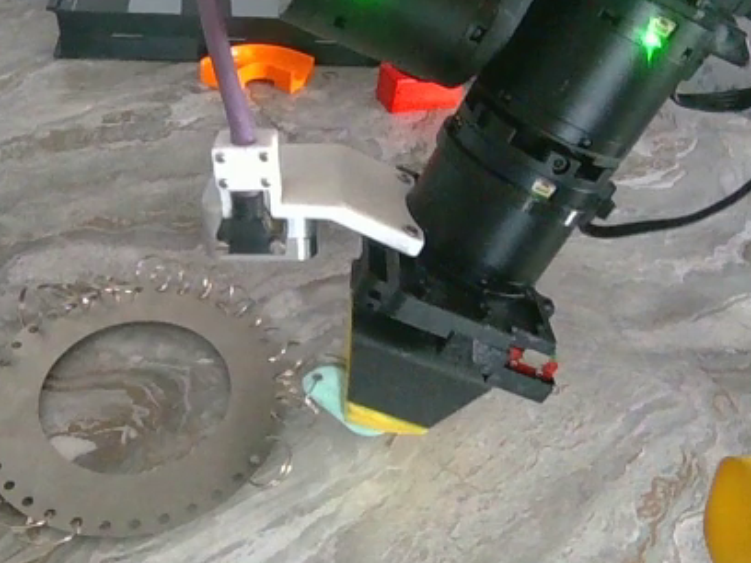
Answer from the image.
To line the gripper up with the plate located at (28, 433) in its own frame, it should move 5.3 inches to the left and 5.6 inches down.
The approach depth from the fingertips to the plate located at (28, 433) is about 6.9 inches.
